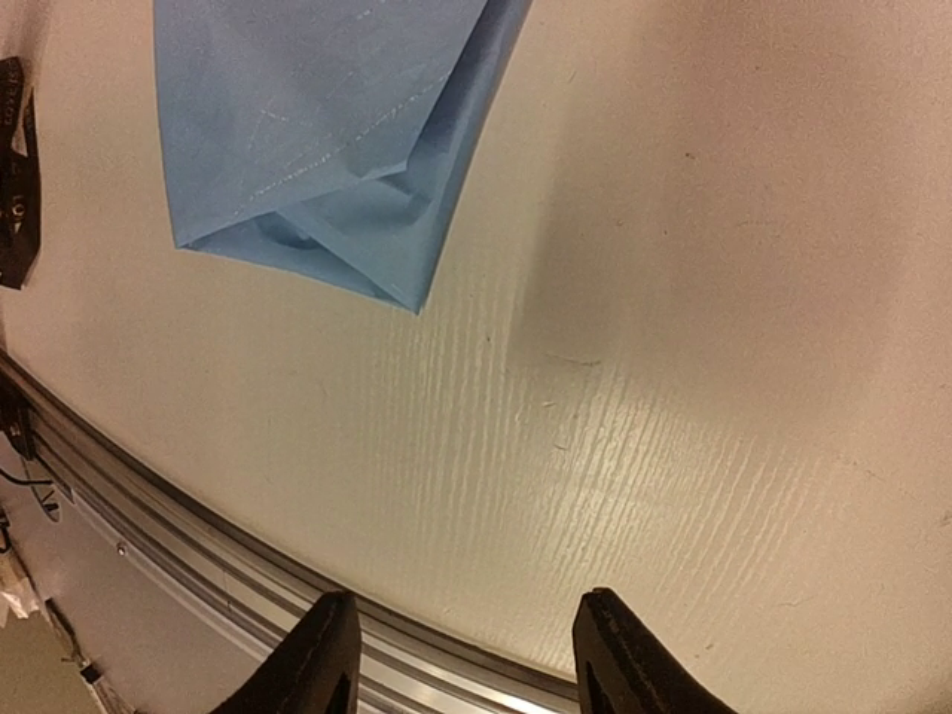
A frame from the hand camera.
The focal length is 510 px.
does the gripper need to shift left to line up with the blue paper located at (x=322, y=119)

yes

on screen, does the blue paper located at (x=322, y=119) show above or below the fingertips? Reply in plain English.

The blue paper located at (x=322, y=119) appears above the fingertips in the photo.

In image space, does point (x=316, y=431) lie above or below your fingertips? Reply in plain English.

Point (x=316, y=431) appears above the fingertips in the camera image.

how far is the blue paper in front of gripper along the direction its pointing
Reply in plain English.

Along the tool axis, the blue paper sits beyond the tool tip by 9.2 centimeters.

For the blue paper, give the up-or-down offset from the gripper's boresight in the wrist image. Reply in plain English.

Relative to where the jaws point in the wrist view, the blue paper is 9.0 centimeters up.

